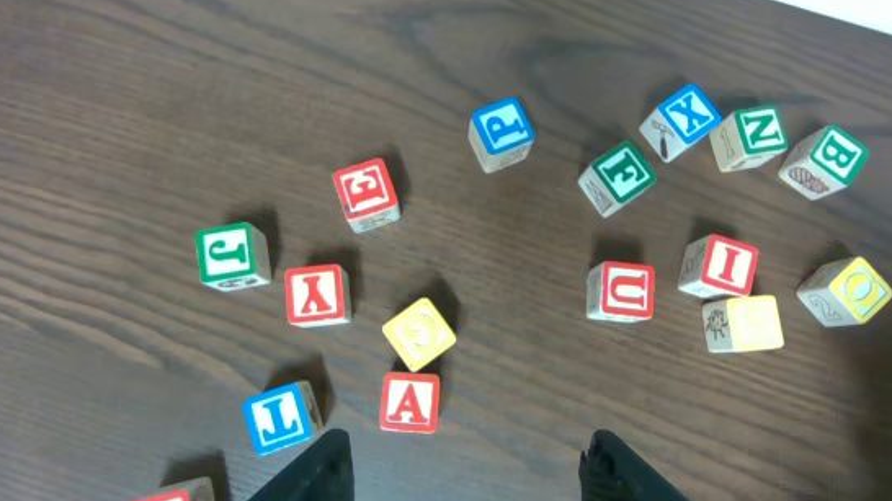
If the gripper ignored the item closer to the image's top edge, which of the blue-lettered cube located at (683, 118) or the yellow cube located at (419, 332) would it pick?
the yellow cube
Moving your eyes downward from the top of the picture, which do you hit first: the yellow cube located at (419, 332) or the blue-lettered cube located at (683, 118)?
the blue-lettered cube
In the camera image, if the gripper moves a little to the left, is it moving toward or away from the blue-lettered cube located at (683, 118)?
away from
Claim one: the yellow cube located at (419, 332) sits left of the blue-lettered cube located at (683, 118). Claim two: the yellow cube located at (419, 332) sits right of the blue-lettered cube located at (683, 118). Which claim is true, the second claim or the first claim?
the first claim
